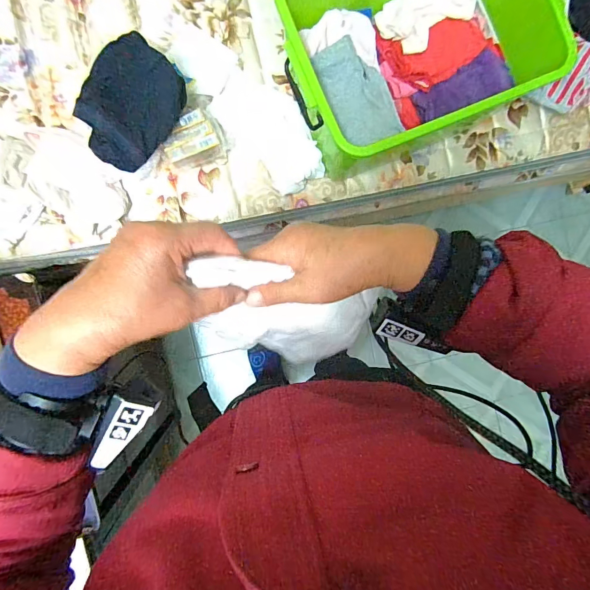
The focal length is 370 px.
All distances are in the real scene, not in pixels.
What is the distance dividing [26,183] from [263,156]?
36.6cm

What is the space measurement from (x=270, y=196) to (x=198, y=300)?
16.70 inches

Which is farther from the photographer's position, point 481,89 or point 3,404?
point 481,89

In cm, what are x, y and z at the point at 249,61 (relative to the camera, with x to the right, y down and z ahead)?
(-7.8, -39.9, 62.7)

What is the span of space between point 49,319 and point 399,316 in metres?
0.260

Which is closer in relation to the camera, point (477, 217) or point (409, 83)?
point (409, 83)

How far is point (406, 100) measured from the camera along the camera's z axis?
1.916 ft

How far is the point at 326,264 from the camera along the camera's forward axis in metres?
0.277

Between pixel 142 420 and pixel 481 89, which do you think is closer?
pixel 142 420

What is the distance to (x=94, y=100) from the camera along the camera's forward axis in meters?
0.526

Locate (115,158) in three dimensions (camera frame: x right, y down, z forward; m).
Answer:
(-0.268, -0.205, 0.549)

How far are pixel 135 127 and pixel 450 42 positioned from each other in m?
0.496

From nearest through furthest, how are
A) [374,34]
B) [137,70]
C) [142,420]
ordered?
[142,420]
[137,70]
[374,34]

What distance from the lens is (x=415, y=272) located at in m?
0.264

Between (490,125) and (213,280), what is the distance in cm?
62.8

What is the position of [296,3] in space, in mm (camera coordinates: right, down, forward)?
(2, -393, 494)

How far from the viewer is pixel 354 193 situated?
26.28 inches

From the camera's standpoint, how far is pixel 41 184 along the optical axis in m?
0.561

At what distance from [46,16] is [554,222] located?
144.7cm

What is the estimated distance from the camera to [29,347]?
8.91 inches

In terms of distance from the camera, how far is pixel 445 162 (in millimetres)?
661

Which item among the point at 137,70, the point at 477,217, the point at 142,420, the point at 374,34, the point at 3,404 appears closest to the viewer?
the point at 3,404

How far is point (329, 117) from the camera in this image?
1.572 ft
